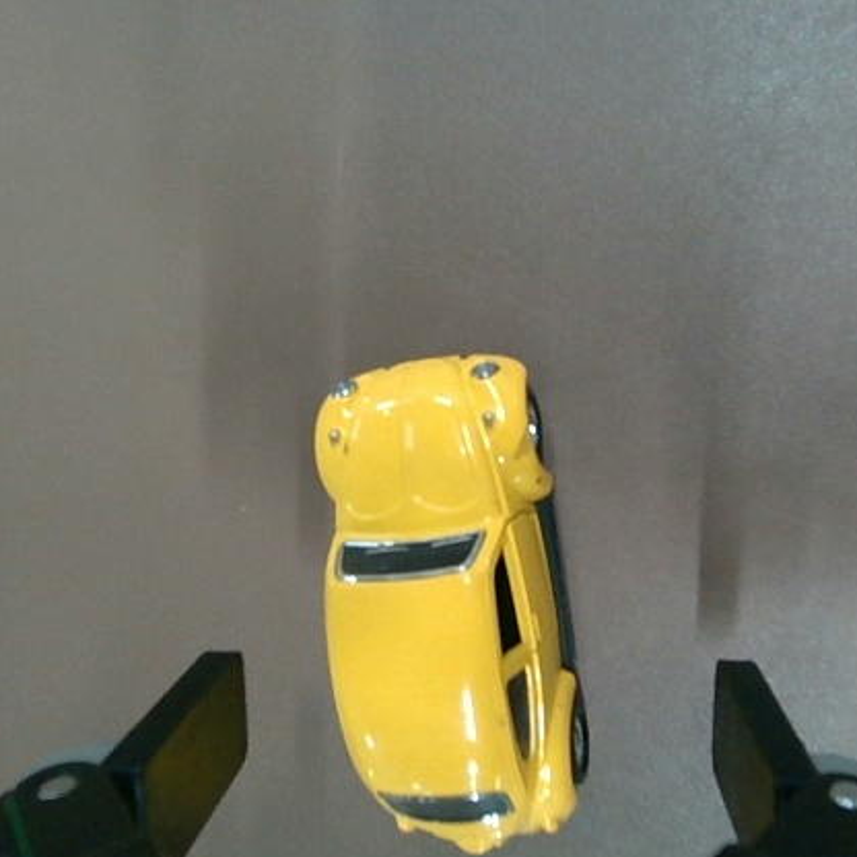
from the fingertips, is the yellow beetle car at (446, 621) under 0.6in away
no
